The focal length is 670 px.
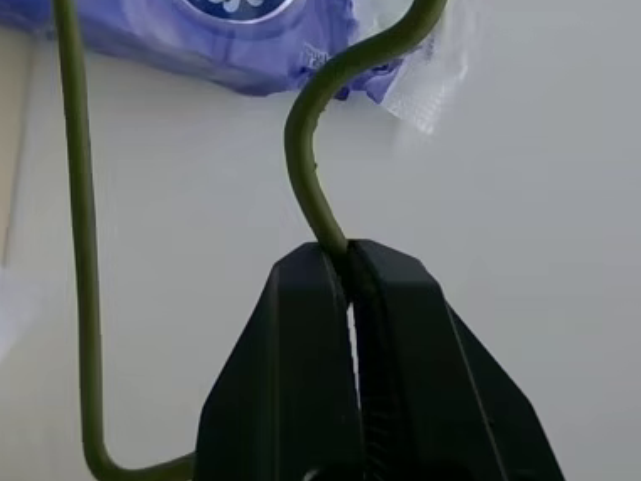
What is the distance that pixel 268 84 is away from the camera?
0.571 meters

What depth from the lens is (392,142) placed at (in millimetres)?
668

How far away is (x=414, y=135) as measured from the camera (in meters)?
0.673

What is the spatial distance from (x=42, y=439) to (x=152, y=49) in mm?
405

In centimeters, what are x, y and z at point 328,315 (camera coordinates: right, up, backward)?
(0.1, -0.8, -7.7)

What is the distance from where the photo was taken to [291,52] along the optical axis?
57.3cm

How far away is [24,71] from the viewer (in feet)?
2.011

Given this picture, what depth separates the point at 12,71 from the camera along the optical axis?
585 millimetres

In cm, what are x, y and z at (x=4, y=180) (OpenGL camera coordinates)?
(-30.3, 5.7, -61.5)

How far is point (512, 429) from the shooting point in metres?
0.067

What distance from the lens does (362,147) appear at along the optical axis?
664mm

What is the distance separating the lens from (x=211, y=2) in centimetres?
51.4

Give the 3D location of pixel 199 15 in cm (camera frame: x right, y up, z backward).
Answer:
(-9.5, 17.7, -51.0)

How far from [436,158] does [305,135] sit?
0.599 m
